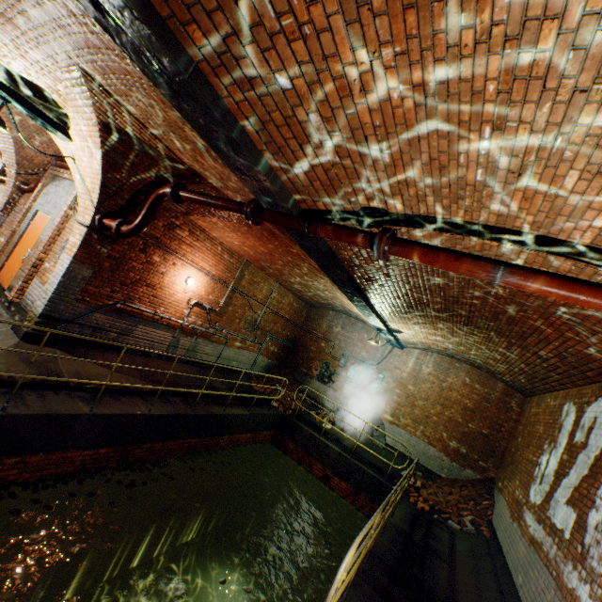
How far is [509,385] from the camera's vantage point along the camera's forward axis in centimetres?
1038

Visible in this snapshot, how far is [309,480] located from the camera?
10.4 m

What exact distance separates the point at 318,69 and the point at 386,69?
484 millimetres

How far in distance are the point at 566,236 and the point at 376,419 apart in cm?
1074

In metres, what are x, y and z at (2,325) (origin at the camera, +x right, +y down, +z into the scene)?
(-6.19, 0.52, 6.23)

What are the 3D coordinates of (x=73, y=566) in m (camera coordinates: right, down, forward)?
(-4.73, 5.53, 6.27)

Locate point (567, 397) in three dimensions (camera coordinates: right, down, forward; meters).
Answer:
(5.67, 2.05, 6.40)

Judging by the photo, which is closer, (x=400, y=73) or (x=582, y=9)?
(x=582, y=9)

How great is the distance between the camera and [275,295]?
494 inches

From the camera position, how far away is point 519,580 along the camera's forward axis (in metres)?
5.10

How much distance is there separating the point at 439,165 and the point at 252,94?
5.64ft

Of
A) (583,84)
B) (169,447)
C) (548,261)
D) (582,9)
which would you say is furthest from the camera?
(169,447)

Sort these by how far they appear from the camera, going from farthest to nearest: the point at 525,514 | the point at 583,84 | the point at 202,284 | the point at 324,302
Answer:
1. the point at 324,302
2. the point at 202,284
3. the point at 525,514
4. the point at 583,84

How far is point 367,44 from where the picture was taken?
1.92 metres

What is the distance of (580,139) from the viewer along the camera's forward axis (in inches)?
75.2

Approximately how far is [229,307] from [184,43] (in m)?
8.78

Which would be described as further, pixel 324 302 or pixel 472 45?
pixel 324 302

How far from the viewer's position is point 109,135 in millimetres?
5070

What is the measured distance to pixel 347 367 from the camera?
13414 mm

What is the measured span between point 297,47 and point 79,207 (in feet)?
21.3

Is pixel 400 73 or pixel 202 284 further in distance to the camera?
pixel 202 284

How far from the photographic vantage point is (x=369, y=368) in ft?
42.7

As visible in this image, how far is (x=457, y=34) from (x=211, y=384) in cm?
1012
